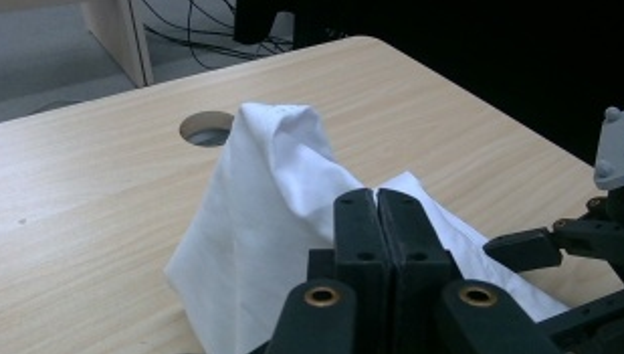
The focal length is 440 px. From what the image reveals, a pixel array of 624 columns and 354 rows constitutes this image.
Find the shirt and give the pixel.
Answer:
(265, 195)

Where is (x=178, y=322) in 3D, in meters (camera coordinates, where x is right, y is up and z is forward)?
(-0.070, -0.077, 0.233)

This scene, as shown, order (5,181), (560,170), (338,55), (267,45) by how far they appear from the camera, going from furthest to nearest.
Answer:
(267,45), (338,55), (560,170), (5,181)

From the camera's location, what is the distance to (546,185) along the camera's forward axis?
0.34 m

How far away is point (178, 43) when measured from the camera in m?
1.92

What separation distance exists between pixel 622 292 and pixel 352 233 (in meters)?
0.16

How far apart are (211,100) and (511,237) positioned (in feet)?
0.89

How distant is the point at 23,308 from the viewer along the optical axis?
0.23 metres

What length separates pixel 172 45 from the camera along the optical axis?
1.90 meters

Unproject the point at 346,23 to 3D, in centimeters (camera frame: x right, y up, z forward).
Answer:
(10.7, 46.8, 135.3)

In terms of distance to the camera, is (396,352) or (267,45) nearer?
(396,352)

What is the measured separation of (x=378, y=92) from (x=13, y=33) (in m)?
2.03

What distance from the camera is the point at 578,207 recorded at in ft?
1.06

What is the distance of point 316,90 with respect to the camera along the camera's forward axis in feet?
1.39

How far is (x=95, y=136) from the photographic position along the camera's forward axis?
347 millimetres

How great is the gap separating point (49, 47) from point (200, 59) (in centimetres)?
60.7

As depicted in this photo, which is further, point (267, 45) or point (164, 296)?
point (267, 45)

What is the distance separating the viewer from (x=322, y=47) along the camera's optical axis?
492 millimetres
